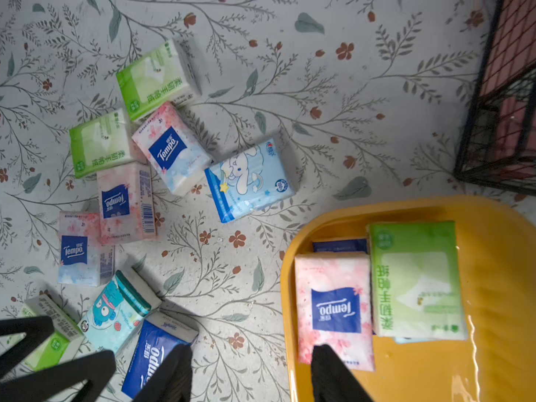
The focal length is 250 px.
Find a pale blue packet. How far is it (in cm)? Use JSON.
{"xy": [249, 182], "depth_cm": 23.2}
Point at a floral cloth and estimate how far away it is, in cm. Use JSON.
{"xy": [362, 117], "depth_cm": 24.1}
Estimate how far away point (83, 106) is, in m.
0.315
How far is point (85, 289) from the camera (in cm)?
30.1
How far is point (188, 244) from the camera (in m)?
0.276
